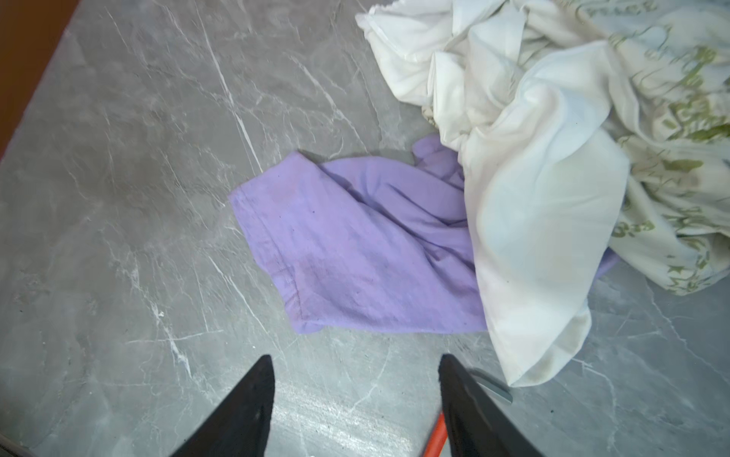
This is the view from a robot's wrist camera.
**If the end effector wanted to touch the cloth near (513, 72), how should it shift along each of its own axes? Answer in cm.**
15.2cm to the right, 9.6cm up, 21.3cm forward

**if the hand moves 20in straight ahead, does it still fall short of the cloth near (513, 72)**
no

